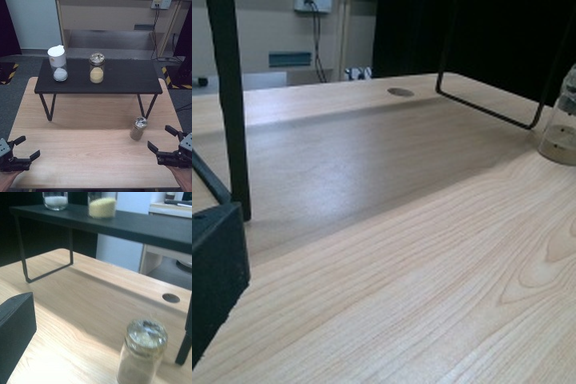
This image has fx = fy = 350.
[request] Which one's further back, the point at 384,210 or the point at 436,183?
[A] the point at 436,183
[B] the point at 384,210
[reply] A
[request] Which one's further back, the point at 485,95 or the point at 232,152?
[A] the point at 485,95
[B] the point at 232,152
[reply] A
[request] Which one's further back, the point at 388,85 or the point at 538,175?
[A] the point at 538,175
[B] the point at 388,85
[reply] B
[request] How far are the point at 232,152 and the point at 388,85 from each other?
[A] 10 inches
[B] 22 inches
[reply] B
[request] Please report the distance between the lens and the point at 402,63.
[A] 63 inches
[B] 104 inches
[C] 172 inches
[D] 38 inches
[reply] A
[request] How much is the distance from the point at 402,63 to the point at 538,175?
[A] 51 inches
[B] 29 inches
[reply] A
